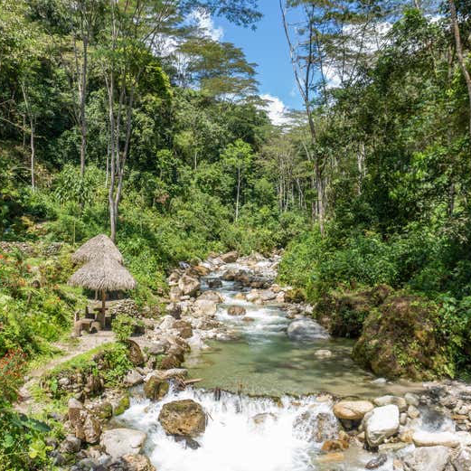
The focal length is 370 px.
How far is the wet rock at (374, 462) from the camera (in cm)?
580.1
